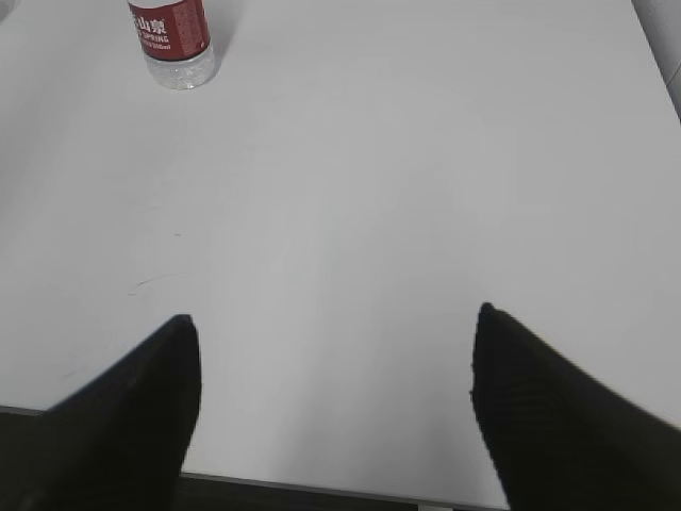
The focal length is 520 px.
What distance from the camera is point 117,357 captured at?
0.347 metres

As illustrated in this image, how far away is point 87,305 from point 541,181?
0.373 meters

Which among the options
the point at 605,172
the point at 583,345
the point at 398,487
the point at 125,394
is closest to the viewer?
the point at 125,394

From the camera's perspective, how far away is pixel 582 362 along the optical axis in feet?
1.173

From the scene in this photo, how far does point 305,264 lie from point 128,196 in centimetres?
16.0

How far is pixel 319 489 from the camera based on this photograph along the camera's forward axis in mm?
306

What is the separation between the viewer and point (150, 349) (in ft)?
0.324

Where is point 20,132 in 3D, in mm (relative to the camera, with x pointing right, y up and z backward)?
(-285, 91, -465)

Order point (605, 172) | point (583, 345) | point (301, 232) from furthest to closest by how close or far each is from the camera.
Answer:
point (605, 172) → point (301, 232) → point (583, 345)

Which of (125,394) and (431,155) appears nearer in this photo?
(125,394)

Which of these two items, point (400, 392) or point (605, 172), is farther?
point (605, 172)

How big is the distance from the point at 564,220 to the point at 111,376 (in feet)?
1.335

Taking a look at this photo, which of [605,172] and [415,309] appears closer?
[415,309]

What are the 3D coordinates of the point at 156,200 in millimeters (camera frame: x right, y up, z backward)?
(-151, 29, -426)

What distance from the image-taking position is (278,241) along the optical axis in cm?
40.6

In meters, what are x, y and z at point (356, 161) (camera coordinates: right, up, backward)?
(0.012, 0.066, -0.461)

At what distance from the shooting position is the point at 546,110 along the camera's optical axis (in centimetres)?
51.2

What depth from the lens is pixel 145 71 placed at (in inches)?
20.56

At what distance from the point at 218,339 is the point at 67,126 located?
0.261 meters

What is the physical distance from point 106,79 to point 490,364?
0.511 metres

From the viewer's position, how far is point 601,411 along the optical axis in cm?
8.0

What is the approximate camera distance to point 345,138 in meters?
0.478

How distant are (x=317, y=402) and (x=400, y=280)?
110 millimetres
